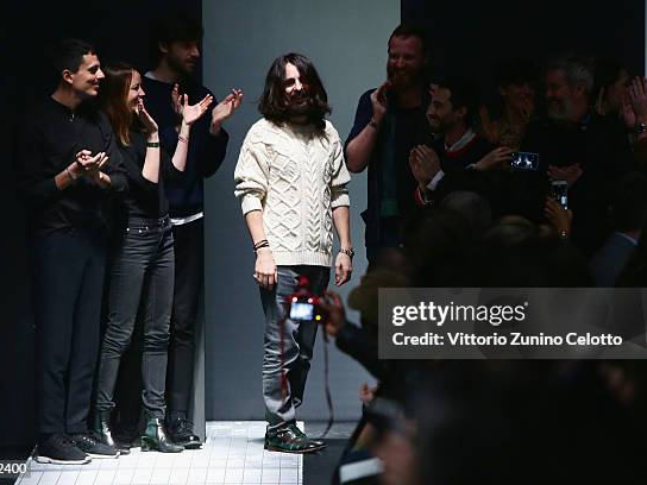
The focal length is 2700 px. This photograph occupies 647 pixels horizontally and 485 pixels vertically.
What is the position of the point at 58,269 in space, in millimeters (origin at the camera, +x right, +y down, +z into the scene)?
(-879, 89, 8973)

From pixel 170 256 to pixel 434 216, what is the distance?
3.34 metres

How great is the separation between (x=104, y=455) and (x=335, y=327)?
341 cm

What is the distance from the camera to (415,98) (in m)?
9.27

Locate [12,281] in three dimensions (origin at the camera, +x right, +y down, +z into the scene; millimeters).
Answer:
(-1097, 136, 9527)

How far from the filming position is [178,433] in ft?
31.2

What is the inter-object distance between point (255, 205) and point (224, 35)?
991 mm

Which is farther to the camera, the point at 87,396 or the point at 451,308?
the point at 87,396

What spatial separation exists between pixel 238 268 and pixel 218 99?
0.71 meters

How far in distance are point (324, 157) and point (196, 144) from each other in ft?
1.74

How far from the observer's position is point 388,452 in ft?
10.3

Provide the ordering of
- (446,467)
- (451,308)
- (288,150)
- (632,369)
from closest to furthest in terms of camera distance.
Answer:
1. (446,467)
2. (632,369)
3. (451,308)
4. (288,150)

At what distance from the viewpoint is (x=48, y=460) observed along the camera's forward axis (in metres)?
9.03

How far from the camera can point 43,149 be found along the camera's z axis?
29.3 feet

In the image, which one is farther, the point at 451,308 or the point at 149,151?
the point at 149,151

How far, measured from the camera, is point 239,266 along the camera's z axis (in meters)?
10.1

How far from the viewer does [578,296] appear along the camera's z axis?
5210 mm

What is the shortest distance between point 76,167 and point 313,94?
0.84 metres

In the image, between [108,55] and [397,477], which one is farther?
[108,55]

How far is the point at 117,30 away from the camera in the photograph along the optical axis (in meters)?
9.34

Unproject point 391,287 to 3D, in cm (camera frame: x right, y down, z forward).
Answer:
(16, 10, 625)

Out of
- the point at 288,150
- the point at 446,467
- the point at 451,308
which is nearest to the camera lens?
the point at 446,467

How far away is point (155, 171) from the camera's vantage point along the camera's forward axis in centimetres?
911
